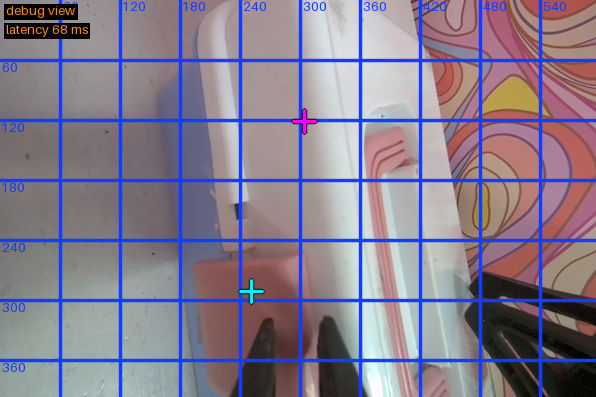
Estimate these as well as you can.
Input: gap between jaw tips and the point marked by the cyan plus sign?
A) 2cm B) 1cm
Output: A
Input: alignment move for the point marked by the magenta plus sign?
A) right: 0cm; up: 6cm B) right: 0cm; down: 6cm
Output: A
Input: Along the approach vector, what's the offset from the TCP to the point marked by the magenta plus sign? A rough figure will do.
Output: 4cm
